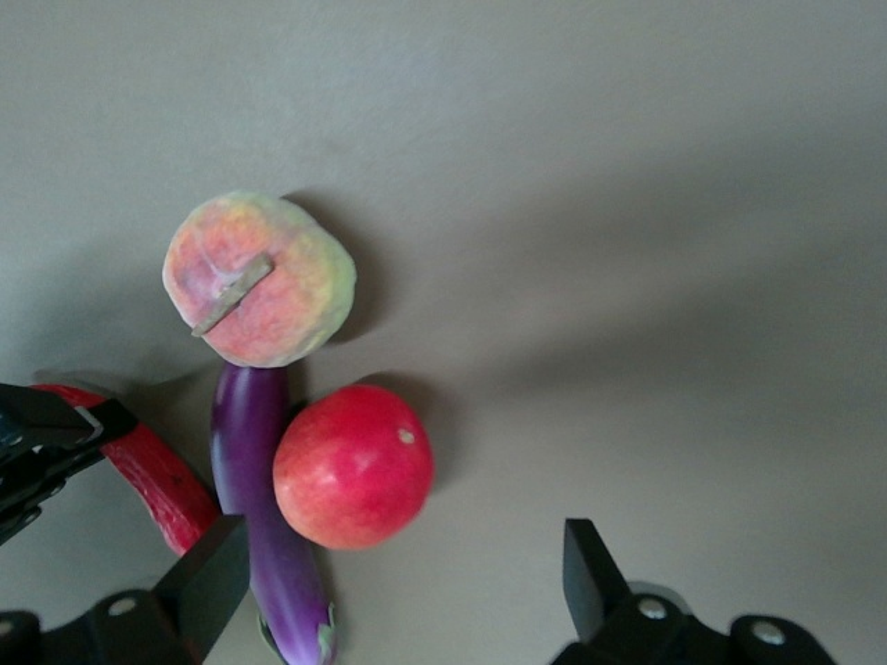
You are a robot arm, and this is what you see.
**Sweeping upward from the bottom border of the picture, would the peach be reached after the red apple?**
yes

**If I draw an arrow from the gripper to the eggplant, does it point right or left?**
left

